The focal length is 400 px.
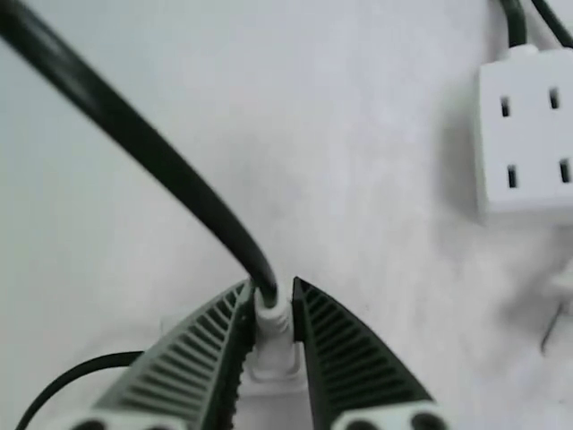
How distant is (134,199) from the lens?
19.8cm

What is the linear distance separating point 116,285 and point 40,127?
0.118 metres

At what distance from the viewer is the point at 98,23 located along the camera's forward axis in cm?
24.2

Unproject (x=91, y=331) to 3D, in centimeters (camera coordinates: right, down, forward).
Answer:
(-9.1, 5.5, 19.2)

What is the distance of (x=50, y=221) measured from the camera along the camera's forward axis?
220mm

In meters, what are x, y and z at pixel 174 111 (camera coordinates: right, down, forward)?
(-0.056, -0.051, 0.203)

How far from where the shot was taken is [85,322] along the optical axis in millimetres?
194

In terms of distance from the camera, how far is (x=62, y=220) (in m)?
0.216

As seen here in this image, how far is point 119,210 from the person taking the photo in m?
0.200

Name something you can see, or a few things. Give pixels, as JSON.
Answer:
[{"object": "four-slot socket", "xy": [525, 143]}]

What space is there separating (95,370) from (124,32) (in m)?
0.180

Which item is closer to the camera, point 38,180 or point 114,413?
point 114,413

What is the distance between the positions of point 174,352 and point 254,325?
0.097ft

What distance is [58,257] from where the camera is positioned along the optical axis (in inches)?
8.32

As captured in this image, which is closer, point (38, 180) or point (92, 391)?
point (92, 391)

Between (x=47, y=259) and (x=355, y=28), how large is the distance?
0.191 metres

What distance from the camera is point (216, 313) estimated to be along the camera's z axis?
109 millimetres

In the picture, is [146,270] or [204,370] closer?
[204,370]
